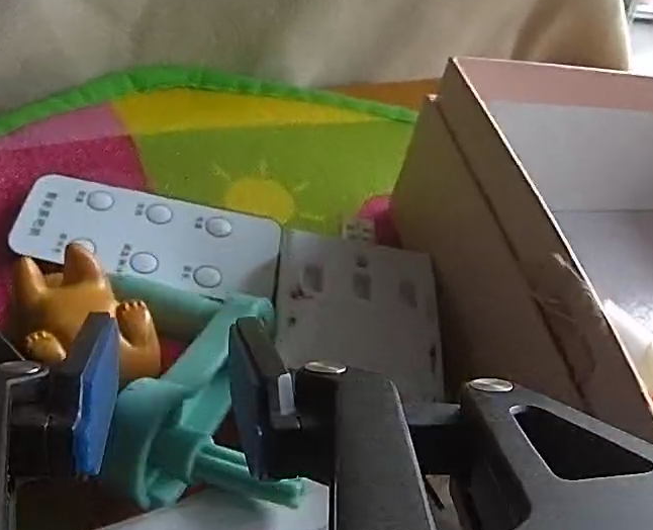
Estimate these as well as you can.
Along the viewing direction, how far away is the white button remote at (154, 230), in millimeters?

236 millimeters

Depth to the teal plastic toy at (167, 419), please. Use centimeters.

15.4 centimeters

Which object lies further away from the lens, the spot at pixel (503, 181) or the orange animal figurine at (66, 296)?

the spot at pixel (503, 181)

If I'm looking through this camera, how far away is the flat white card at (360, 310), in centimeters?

22.0 centimeters

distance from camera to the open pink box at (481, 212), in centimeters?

21.4 centimeters

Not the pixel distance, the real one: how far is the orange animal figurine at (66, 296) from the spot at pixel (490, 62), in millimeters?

151 millimeters

